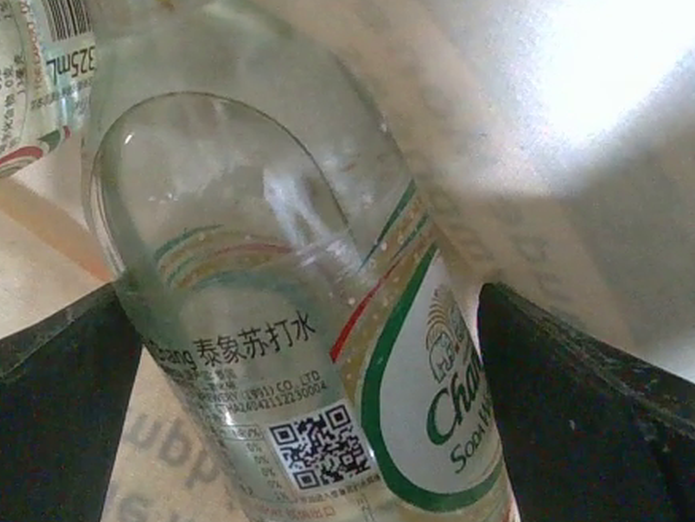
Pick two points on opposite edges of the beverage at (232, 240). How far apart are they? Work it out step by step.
Real span: about 5.8 cm
Edge pixels: (120, 295), (400, 159)
Span in pixels = sqrt((400 - 120)^2 + (295 - 159)^2) = 311 px
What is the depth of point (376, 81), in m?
0.116
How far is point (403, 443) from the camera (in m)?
0.114
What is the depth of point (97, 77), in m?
0.116
